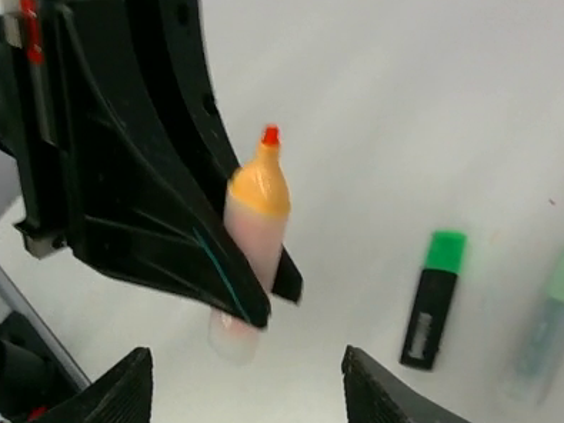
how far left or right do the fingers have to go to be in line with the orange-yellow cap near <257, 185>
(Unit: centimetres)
Looks like 0.4 cm to the right.
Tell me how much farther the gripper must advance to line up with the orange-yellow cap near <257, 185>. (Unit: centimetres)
About 5.7 cm.
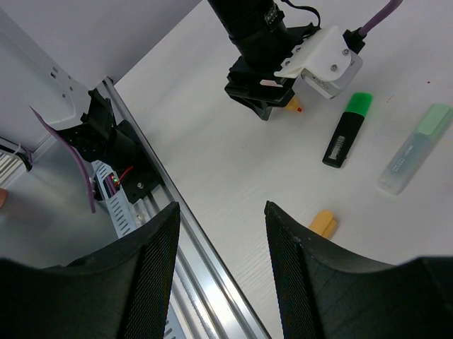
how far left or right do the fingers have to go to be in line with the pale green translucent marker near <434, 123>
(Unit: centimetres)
Looks like 23.3 cm to the right.
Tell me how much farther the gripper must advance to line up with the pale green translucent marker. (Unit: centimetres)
About 15.1 cm.
